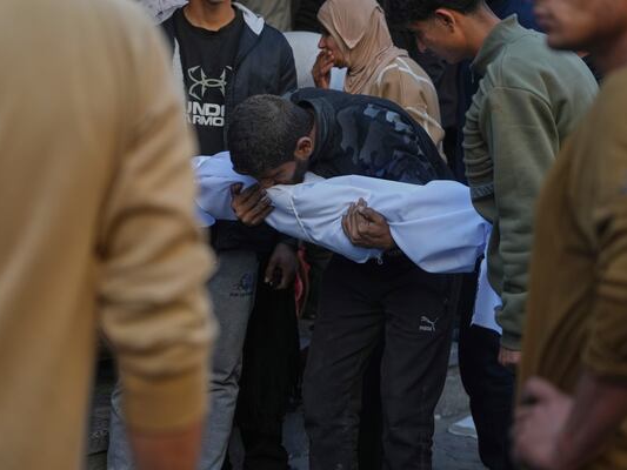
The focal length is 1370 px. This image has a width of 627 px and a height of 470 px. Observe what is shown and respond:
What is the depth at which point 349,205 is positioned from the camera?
4852 millimetres

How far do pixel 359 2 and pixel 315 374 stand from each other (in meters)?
1.66

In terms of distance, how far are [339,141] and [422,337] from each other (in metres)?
0.80

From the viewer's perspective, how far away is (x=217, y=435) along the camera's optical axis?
564 centimetres

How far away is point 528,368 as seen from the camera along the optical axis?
2.47 meters

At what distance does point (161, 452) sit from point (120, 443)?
364 centimetres

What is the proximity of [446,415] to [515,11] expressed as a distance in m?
2.05

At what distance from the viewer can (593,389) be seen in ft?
7.16

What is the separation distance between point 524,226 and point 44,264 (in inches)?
92.3

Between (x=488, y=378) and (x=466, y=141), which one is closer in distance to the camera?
(x=466, y=141)

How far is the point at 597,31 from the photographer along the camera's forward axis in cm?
238

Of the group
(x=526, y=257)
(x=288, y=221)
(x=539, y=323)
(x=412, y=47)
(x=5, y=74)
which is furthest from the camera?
(x=412, y=47)

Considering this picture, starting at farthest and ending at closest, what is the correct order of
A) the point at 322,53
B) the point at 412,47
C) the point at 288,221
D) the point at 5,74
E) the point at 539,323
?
the point at 412,47 > the point at 322,53 > the point at 288,221 > the point at 539,323 > the point at 5,74

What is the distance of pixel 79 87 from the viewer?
78.2 inches

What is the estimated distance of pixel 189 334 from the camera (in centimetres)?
204

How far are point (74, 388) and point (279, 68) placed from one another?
12.3ft

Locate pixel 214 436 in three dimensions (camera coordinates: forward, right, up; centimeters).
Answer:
(564, -41, -83)

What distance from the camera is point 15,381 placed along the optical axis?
6.64 feet

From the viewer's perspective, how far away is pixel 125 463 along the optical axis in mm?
5595

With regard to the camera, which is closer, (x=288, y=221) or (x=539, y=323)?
(x=539, y=323)

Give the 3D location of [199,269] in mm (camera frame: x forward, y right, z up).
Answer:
(2054, -171, -52)

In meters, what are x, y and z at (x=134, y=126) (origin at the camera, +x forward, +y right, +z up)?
(2.04, -0.27, 0.16)

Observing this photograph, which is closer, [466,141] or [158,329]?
[158,329]
